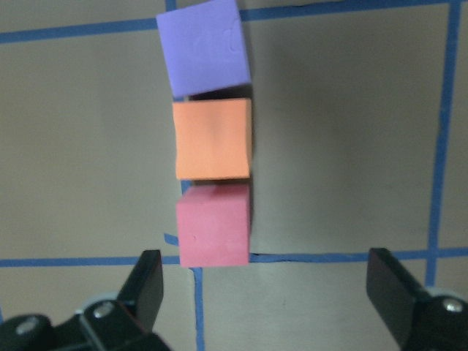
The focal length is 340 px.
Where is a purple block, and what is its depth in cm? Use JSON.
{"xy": [202, 36], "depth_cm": 23.3}
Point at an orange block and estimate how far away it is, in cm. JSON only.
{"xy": [213, 128], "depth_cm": 25.6}
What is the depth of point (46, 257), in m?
0.344
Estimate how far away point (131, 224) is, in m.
0.329
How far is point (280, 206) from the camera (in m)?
0.312
